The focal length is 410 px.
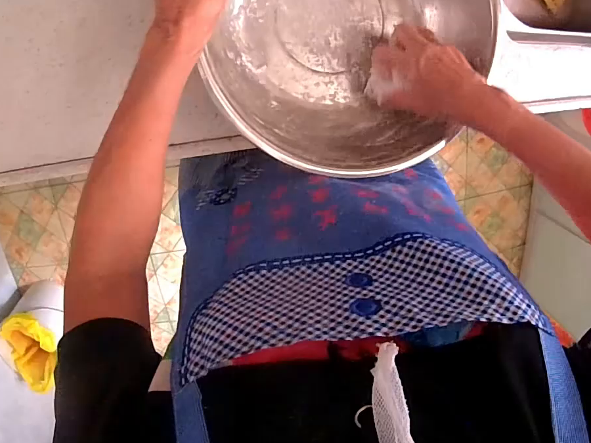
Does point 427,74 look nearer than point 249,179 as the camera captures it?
Yes

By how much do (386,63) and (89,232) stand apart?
0.328 metres

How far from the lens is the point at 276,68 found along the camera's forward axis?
42.8 centimetres

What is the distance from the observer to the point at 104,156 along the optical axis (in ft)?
0.897

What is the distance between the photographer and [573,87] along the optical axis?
1.700ft

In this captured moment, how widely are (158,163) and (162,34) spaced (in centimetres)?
9.7

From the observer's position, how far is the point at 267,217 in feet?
1.122

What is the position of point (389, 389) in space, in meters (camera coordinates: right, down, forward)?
(0.041, 0.076, 0.167)

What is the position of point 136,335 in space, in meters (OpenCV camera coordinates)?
(-0.114, 0.086, 0.272)

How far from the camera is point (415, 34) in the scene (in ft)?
1.179

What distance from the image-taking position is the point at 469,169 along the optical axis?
1.483 metres

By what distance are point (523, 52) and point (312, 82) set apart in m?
0.315

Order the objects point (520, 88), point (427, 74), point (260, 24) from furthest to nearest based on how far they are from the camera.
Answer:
point (520, 88)
point (260, 24)
point (427, 74)

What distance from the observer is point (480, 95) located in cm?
31.0

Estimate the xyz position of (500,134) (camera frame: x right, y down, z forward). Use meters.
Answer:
(0.174, -0.069, 0.305)

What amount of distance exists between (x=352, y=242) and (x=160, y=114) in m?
0.166

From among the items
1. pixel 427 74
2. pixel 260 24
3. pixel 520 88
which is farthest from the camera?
pixel 520 88

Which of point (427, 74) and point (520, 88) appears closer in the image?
point (427, 74)

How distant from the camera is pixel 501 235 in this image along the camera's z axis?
169.8cm

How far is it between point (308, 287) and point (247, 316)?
43 mm

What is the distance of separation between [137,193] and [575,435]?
31.7cm

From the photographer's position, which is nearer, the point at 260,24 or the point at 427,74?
the point at 427,74

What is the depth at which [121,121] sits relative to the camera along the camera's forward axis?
0.270 metres
